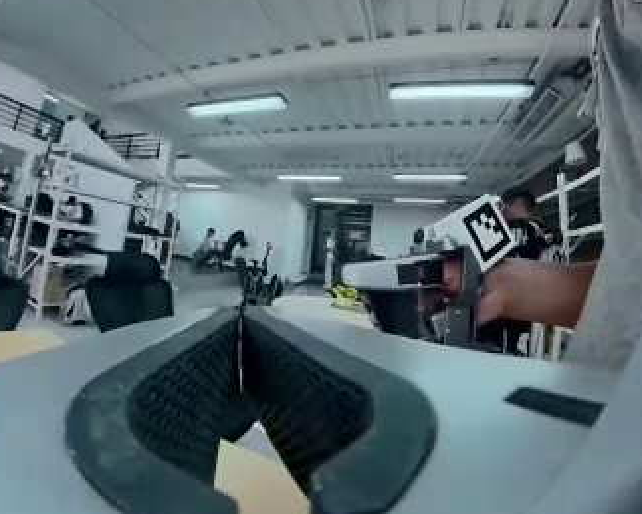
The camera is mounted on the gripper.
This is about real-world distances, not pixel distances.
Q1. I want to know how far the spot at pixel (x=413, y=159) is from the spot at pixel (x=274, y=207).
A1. 237.0 centimetres

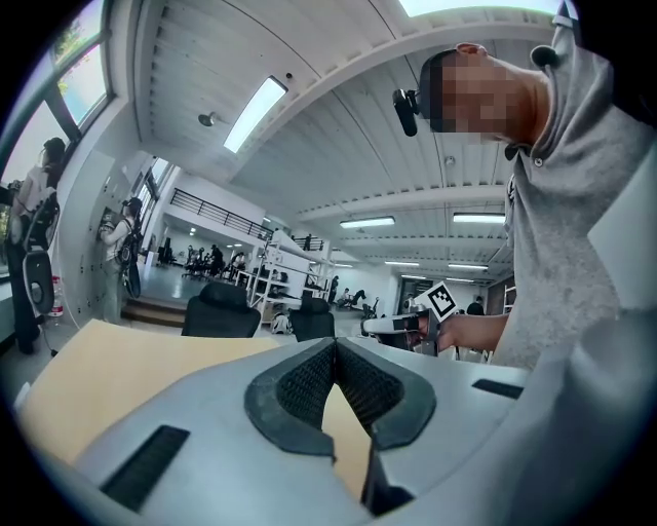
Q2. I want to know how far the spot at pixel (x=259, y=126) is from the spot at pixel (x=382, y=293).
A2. 466.8 centimetres

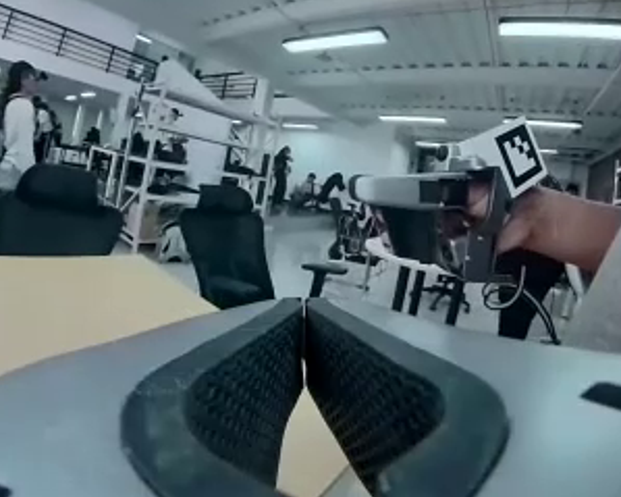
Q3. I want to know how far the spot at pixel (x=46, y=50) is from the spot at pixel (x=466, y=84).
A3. 677.7 centimetres

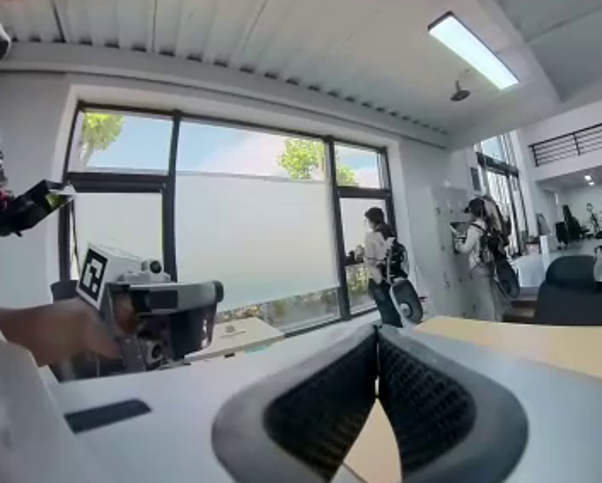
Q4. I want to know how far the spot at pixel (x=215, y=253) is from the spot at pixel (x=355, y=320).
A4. 163.5 centimetres

